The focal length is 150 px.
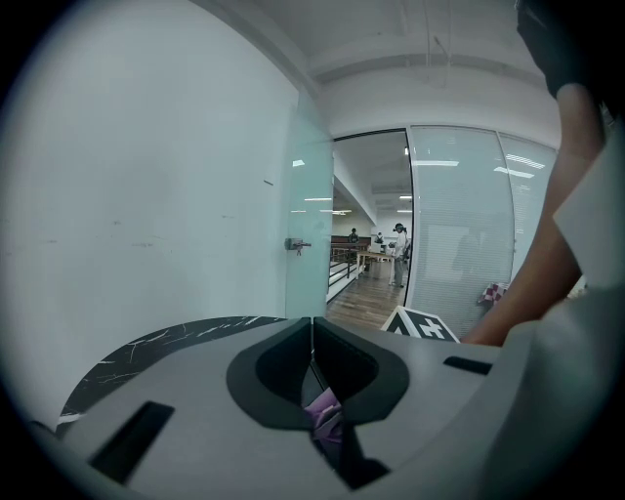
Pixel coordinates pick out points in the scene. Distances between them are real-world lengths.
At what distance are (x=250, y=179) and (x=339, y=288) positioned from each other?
2.948 m

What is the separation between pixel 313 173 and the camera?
1315 millimetres

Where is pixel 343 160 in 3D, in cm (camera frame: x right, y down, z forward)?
(49.4, -136.7, 208.5)

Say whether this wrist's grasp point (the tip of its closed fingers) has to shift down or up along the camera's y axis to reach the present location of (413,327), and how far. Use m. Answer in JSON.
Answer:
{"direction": "down", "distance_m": 0.021}

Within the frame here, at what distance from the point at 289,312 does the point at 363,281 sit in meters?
3.306

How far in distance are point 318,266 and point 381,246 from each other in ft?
8.949

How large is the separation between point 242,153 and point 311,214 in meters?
0.762

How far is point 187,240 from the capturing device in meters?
0.531

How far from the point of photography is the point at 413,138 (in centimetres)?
117.5

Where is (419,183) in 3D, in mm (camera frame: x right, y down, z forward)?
(1061, -638, 1194)

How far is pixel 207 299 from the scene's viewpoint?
1.997 ft

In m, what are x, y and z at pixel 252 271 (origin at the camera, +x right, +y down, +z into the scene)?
(-0.358, 0.147, 0.848)

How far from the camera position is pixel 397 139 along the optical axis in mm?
1377

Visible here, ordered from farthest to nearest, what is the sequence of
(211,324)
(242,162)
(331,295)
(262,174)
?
(331,295), (262,174), (242,162), (211,324)

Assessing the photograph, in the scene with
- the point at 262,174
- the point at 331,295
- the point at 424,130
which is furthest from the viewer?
the point at 331,295

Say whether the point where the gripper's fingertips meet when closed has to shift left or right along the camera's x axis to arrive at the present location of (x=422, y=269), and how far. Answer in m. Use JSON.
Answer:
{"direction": "right", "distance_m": 1.054}

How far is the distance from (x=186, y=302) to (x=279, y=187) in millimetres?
883

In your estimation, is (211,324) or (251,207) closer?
(211,324)

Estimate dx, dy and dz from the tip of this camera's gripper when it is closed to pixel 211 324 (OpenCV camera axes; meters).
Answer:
(-0.375, 0.230, 0.333)

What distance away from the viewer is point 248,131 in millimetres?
710

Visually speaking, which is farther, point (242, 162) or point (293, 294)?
point (293, 294)

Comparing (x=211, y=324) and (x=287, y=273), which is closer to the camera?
(x=211, y=324)

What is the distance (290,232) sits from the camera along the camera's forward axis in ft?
3.674

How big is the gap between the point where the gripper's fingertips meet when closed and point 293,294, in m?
1.147

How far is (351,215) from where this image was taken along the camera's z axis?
3.632m

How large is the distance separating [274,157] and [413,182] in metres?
1.303

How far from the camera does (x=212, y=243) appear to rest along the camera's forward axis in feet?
2.090
